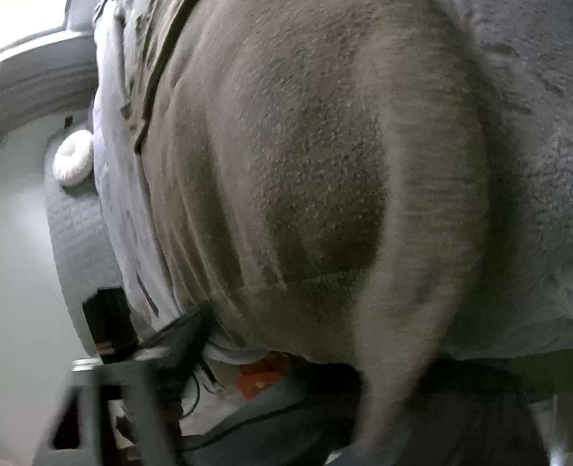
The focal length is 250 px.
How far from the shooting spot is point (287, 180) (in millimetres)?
99

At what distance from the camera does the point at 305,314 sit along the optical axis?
0.395ft

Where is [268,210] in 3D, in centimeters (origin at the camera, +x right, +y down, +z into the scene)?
(-0.8, -1.0, 11.2)

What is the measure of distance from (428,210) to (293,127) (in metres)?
0.06

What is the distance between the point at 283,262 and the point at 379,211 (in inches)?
2.14

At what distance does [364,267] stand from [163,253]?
1.167 feet

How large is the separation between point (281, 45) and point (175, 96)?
15.1cm

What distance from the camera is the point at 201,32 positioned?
13.6 cm

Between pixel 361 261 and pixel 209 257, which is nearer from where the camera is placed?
pixel 361 261

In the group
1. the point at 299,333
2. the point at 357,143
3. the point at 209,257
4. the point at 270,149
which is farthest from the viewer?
the point at 209,257

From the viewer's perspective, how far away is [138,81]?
32.2cm

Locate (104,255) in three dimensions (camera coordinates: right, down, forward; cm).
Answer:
(-106.6, 12.6, 117.1)

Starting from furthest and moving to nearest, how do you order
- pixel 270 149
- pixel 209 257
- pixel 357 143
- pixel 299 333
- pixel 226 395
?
pixel 226 395
pixel 209 257
pixel 299 333
pixel 270 149
pixel 357 143

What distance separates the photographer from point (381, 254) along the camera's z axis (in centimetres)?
7.7

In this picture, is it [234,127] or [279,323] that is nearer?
[234,127]

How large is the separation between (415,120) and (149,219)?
1.350 feet

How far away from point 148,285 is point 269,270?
0.60m

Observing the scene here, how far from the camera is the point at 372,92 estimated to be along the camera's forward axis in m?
0.06

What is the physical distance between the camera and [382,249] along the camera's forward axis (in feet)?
0.25

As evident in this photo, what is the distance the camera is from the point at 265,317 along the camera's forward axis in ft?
0.49

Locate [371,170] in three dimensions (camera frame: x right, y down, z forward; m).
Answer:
(0.026, -0.019, 0.072)

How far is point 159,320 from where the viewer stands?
25.43 inches

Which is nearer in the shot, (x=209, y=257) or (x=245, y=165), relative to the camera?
(x=245, y=165)
